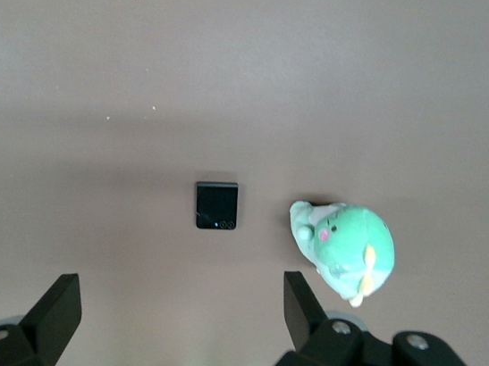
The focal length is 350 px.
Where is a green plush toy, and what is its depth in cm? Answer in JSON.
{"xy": [344, 238], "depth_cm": 44.5}
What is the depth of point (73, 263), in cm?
64.3
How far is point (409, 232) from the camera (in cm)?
60.8
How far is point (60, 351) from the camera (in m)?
0.132
